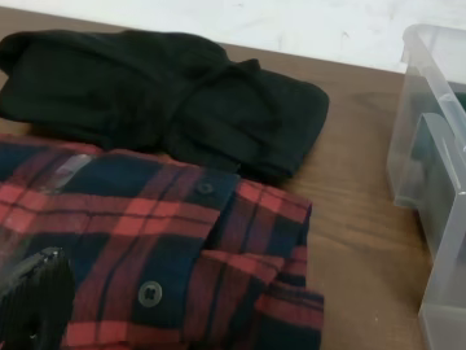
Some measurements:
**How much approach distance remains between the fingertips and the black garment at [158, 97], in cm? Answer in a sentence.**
The forward offset of the black garment at [158, 97] from the gripper's fingertips along the approach axis is 24.9 centimeters.

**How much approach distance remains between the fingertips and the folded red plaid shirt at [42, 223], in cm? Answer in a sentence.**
The forward offset of the folded red plaid shirt at [42, 223] from the gripper's fingertips along the approach axis is 10.3 centimeters.

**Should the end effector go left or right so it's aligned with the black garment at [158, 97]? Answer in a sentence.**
Horizontally, the black garment at [158, 97] is offset from the gripper to the left.

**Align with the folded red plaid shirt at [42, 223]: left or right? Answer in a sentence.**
With respect to the fingers, the folded red plaid shirt at [42, 223] is located on the left.

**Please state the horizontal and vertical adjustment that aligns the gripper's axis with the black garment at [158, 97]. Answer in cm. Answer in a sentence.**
The alignment correction needed for the black garment at [158, 97] in gripper coordinates is 8.7 centimeters left and 6.5 centimeters down.

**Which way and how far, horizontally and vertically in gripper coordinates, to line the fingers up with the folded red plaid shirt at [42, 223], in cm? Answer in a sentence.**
The in-plane displacement from the gripper axis to the folded red plaid shirt at [42, 223] amounts to 11.7 centimeters left and 7.5 centimeters down.

